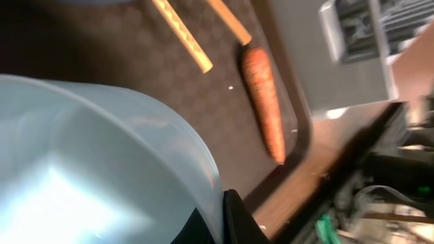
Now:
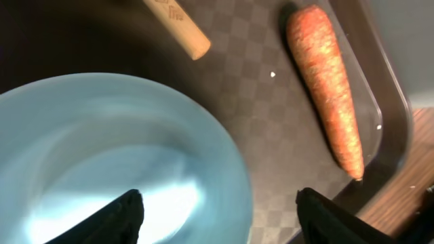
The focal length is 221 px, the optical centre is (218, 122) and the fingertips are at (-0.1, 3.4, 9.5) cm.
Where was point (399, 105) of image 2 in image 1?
[306, 116]
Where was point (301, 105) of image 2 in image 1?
[247, 110]
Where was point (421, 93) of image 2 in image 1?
[318, 110]
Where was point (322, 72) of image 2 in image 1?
[261, 89]
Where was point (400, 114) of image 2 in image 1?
[307, 122]
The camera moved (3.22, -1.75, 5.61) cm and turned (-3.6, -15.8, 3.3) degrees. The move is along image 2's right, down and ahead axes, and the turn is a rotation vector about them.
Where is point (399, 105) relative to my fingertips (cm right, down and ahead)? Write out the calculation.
Match in image 1: (306, 116)
Lens distortion: small
With the camera's turn undone = (306, 116) rotated by (3.6, 15.8, -3.3) degrees = (387, 92)
Parallax in y = 92 - 105 = -13 px
Pixels from centre = 92 - 122 = -30 px
Depth = (focal length * move down - pixels from centre * move ahead) / parallax = (221 * (-1.75) - (-30) * 5.61) / (-13) = (-386.75 - (-168.3)) / (-13) = -218.45 / (-13) = 16.8 cm
Right of the camera = (x - centre x) * depth / focal length = (399 - 218) * 16.8 / 221 = 13.8 cm
Down from the camera = (y - centre y) * depth / focal length = (105 - 122) * 16.8 / 221 = -1.3 cm
From the fingertips = (right, down, depth) - fingertips = (13.8, -1.3, 16.8) - (-0.1, 3.4, 9.5) = (13.9, -4.7, 7.3) cm
Would closing now pinch that exact spot? no
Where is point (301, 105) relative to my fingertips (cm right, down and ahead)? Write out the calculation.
Match in image 1: (247, 110)
Lens distortion: small
With the camera's turn undone = (247, 110) rotated by (3.6, 15.8, -3.3) degrees = (312, 91)
Parallax in y = 91 - 105 = -14 px
Pixels from centre = 91 - 122 = -31 px
Depth = (focal length * move down - pixels from centre * move ahead) / parallax = (221 * (-1.75) - (-31) * 5.61) / (-14) = (-386.75 - (-173.91)) / (-14) = -212.84 / (-14) = 15.2 cm
Right of the camera = (x - centre x) * depth / focal length = (301 - 218) * 15.2 / 221 = 5.7 cm
Down from the camera = (y - centre y) * depth / focal length = (105 - 122) * 15.2 / 221 = -1.2 cm
From the fingertips = (right, down, depth) - fingertips = (5.7, -1.2, 15.2) - (-0.1, 3.4, 9.5) = (5.8, -4.6, 5.7) cm
Would closing now pinch that exact spot? no
